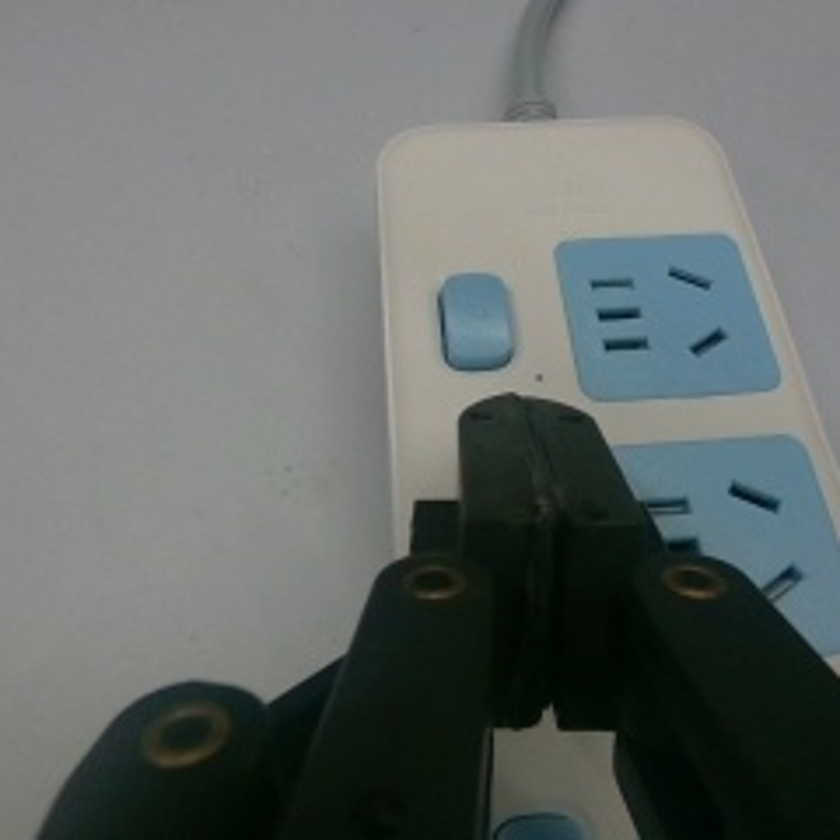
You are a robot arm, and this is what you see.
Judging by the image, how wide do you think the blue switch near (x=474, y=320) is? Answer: 1.2 cm
